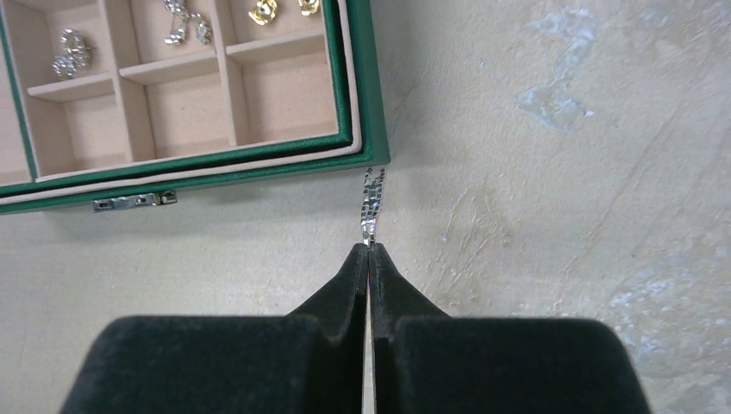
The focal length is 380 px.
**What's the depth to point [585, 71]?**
Roughly 0.182m.

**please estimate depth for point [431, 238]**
Its depth is about 0.202m.

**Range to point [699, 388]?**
Depth: 0.189m.

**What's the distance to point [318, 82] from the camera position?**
Somewhere near 0.161m.

